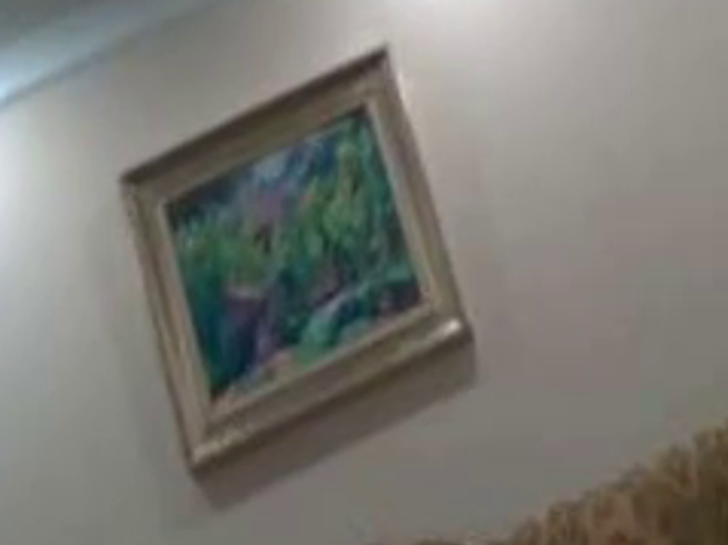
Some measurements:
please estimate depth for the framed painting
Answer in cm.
277 centimeters

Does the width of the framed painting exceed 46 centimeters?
Yes

